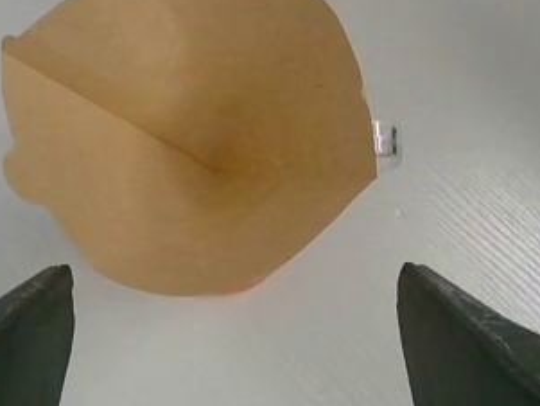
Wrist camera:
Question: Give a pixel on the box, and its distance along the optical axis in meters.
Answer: I'd need a view that shows the box, and this one doesn't.

Question: Tell me which of the surface at x=74, y=76 and the filter at x=192, y=126 sits nearer to the lens.
Answer: The surface at x=74, y=76

